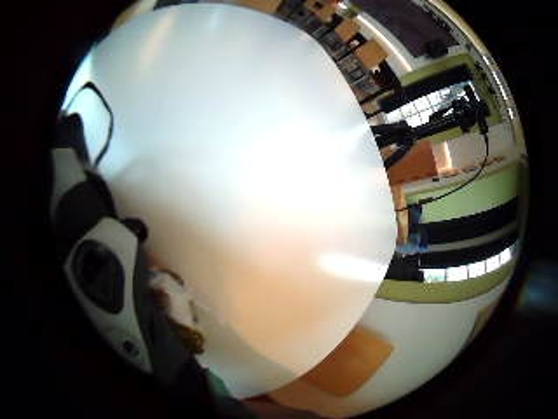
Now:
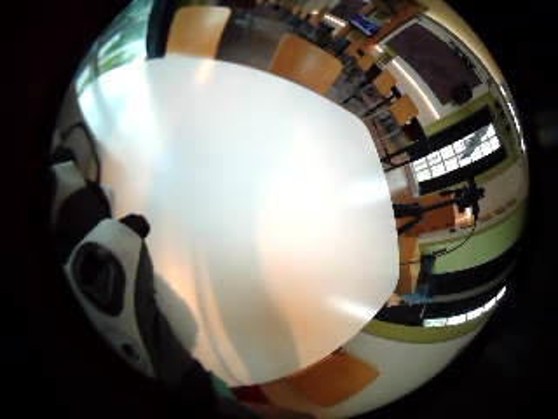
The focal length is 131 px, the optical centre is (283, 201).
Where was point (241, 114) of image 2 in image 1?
out of view
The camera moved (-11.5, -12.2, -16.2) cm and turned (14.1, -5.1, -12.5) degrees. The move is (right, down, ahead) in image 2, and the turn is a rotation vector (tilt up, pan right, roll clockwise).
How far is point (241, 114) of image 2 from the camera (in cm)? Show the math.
Same point in image 1: out of view, so can't triangulate
Depth by eye ≈ 21.3 cm
